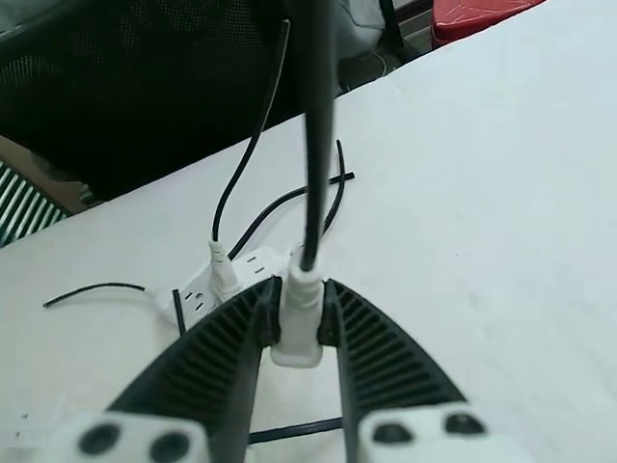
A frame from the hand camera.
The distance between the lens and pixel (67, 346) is 34.1 centimeters.
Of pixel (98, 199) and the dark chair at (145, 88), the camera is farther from pixel (98, 199).
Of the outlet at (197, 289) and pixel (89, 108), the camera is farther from pixel (89, 108).
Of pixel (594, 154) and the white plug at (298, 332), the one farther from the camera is pixel (594, 154).
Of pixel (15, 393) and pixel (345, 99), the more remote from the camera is pixel (345, 99).
